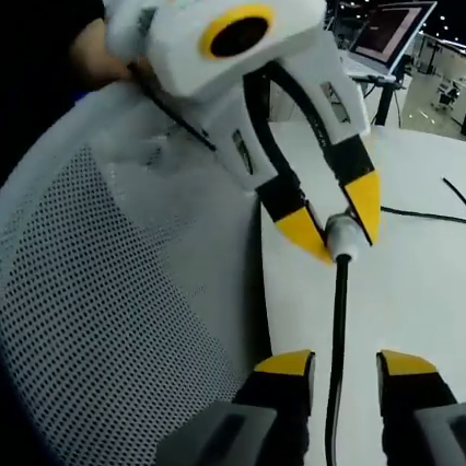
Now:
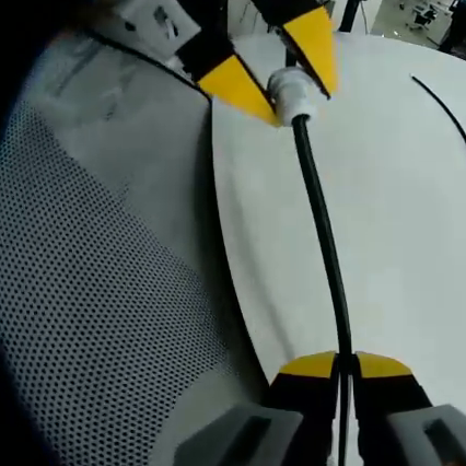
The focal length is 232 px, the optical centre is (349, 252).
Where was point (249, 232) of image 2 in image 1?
[294, 332]
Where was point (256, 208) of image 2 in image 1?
[301, 311]
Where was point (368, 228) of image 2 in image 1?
[398, 336]
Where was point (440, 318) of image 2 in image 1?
hidden
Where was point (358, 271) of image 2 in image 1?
hidden
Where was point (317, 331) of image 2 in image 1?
[347, 422]
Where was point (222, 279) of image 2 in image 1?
hidden
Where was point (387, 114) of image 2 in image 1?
[420, 222]
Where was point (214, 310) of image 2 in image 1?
hidden
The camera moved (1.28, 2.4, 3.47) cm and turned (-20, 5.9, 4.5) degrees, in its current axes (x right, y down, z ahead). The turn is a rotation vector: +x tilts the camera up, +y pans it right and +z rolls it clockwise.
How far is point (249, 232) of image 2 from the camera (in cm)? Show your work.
In image 1: (294, 332)
Lens distortion: too large to triangulate
Estimated depth ≈ 18.6 cm
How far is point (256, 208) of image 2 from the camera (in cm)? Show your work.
In image 1: (301, 311)
Lens distortion: too large to triangulate
Estimated depth ≈ 19.4 cm
